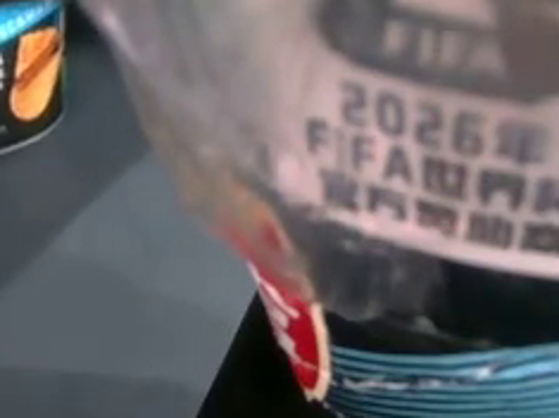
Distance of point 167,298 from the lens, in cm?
~28.7 centimetres
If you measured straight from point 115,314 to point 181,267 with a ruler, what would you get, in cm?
~3.0 centimetres
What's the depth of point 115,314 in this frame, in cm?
~28.1 centimetres
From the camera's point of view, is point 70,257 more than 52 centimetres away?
Nope
